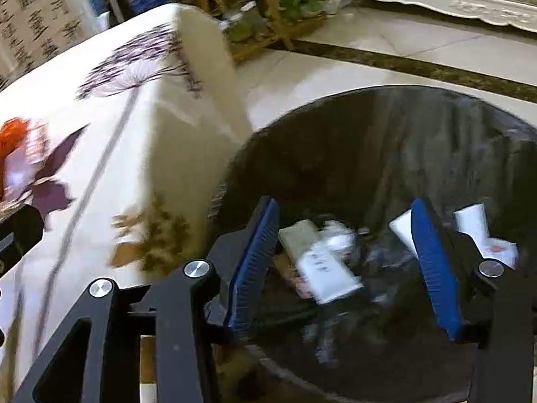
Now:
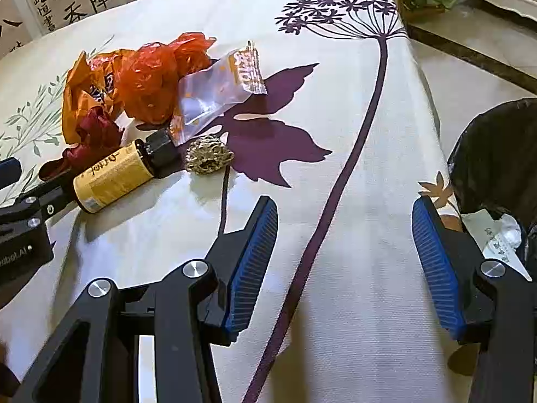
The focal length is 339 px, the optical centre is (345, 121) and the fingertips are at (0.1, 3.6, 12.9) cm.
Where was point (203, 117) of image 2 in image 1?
[16, 187]
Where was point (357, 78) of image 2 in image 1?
[109, 130]
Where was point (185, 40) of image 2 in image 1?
[6, 127]
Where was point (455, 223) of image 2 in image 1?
[127, 250]
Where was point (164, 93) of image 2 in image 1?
out of view
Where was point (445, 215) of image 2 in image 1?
[122, 243]
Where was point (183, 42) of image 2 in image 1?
[5, 129]
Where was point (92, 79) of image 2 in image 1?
out of view
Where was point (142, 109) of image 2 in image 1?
out of view
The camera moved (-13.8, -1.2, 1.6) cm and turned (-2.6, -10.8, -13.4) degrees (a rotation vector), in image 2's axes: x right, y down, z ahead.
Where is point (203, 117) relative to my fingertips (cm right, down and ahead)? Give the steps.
Same point in image 1: (16, 187)
Lens distortion: too large to triangulate
Depth ≈ 19.2 cm
Right of the camera ≈ -8.6 cm
Down from the camera ≈ -0.2 cm
From the fingertips = (right, down, depth) − fingertips = (-8.6, -0.2, 19.2) − (0.1, 3.6, 12.9) = (-8.7, -3.8, 6.3) cm
Between the fingers? no
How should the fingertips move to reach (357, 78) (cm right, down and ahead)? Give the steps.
Same point in image 1: (109, 130)
Lens distortion: too large to triangulate
Depth ≈ 21.6 cm
Right of the camera = (x − centre x) × depth ÷ focal length = (357 − 345) × 21.6 ÷ 339 = 0.8 cm
Down from the camera = (y − centre y) × depth ÷ focal length = (78 − 121) × 21.6 ÷ 339 = -2.7 cm
From the fingertips = (right, down, depth) − fingertips = (0.8, -2.7, 21.6) − (0.1, 3.6, 12.9) = (0.7, -6.3, 8.7) cm
Between the fingers? no
